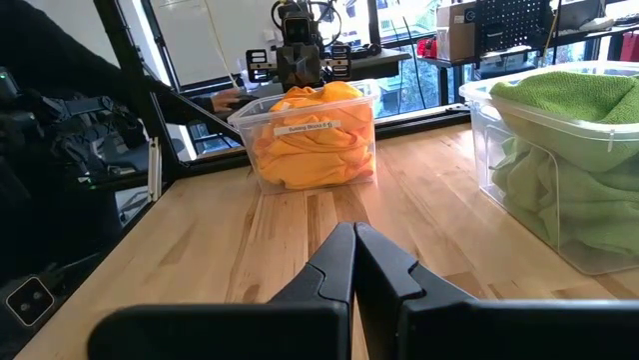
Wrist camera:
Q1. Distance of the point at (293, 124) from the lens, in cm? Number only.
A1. 53.8

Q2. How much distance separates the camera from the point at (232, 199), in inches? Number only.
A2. 24.1

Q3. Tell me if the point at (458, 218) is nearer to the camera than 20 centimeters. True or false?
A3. False

